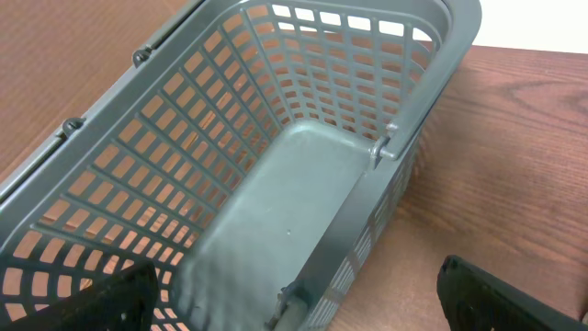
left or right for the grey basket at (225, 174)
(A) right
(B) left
(B)
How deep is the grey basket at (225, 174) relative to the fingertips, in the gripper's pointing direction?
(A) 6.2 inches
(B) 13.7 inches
(B)
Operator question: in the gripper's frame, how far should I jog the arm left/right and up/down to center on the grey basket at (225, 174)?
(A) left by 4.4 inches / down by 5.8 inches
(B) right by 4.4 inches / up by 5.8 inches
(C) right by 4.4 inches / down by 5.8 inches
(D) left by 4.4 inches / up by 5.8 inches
(A)
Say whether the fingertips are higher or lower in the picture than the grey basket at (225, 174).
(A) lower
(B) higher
(A)
